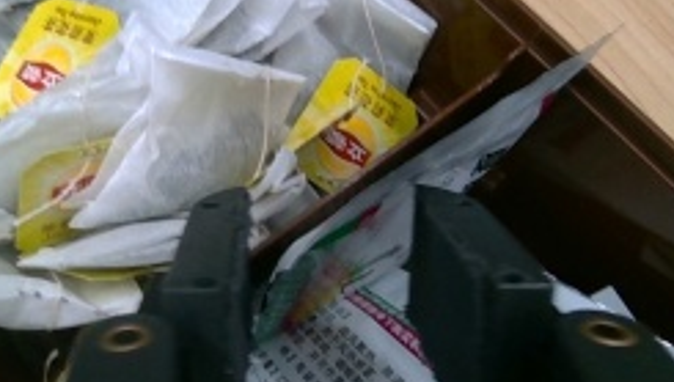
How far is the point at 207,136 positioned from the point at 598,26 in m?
0.154

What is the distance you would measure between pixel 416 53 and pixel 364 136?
0.077ft

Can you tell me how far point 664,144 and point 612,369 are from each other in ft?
0.228

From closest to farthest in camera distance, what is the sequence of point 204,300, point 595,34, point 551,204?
point 204,300, point 551,204, point 595,34

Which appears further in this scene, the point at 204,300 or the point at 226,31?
the point at 226,31

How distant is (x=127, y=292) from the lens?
0.370 feet

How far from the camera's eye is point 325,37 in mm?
146

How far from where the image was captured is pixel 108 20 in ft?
0.408

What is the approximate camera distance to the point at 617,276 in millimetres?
147

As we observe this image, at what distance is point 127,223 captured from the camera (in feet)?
0.383

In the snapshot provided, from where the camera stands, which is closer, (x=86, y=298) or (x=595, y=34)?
(x=86, y=298)

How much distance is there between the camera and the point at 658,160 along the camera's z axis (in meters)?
0.121

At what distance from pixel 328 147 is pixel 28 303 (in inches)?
3.07

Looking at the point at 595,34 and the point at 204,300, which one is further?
the point at 595,34

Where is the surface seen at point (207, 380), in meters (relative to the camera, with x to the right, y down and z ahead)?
(-0.016, 0.023, 0.071)

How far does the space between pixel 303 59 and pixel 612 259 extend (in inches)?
3.40

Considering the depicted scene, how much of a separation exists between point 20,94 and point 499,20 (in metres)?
0.104

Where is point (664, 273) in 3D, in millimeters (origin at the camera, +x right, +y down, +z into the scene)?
(70, 18, 136)

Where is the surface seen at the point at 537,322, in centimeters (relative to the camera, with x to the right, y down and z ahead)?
(2.4, 1.6, 7.4)

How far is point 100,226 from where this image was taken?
116 mm

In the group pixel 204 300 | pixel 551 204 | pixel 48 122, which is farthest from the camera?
pixel 551 204

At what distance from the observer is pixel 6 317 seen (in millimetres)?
103

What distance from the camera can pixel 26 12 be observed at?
0.438ft
